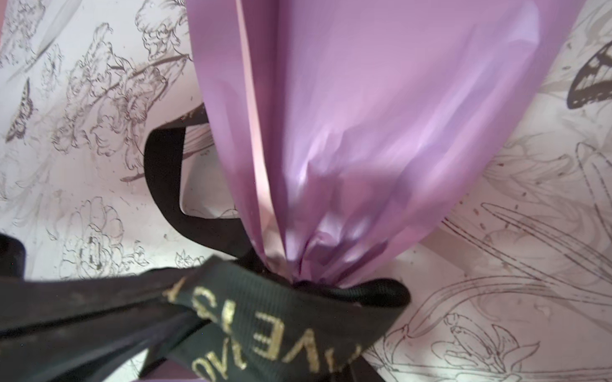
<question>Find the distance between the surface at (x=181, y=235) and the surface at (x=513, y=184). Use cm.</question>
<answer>20 cm</answer>
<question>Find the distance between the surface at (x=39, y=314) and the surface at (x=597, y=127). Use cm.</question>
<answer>19 cm</answer>
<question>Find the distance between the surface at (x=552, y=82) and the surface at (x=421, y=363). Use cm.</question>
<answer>13 cm</answer>
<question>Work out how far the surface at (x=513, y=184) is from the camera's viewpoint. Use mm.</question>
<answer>117 mm</answer>
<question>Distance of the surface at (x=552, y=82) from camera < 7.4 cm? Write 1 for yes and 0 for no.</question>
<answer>0</answer>
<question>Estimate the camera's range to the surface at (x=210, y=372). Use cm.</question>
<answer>9 cm</answer>
